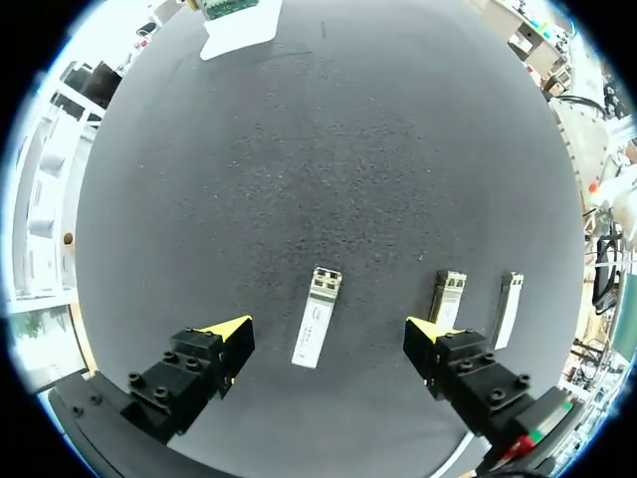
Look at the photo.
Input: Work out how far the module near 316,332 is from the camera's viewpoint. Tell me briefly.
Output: The distance between the lens and the module near 316,332 is 10 centimeters.
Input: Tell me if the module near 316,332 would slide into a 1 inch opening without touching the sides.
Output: Yes
